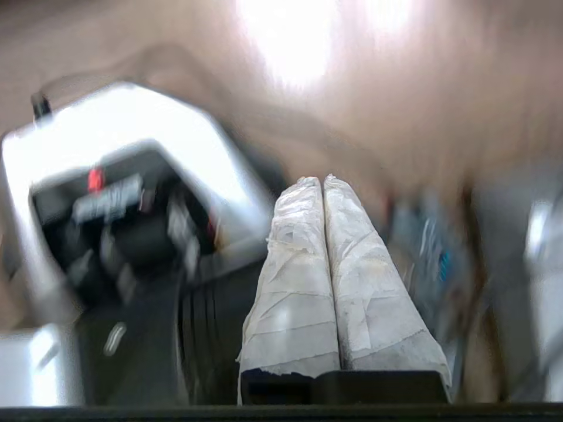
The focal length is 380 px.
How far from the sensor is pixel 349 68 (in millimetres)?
831

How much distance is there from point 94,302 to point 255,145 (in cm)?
46.0

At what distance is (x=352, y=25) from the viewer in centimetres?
80.6

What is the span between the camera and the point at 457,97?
33.17 inches

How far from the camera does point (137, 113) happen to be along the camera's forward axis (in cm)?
62.1

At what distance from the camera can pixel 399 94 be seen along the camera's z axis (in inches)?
33.26

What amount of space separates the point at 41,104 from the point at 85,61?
0.14 meters

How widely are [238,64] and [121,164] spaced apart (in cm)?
35.0

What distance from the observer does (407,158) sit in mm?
882

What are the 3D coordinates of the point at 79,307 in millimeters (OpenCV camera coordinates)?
(-379, 182, 724)

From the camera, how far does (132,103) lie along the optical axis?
0.62 m

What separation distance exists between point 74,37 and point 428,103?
2.538ft

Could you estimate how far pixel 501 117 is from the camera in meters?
0.85

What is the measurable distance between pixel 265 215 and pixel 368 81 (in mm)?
391

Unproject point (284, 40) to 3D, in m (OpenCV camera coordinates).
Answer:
(0.006, -0.358, 0.817)

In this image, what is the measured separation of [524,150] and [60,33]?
3.440ft

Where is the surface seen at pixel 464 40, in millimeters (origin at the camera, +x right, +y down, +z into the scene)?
(386, -359, 810)

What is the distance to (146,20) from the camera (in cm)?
81.2
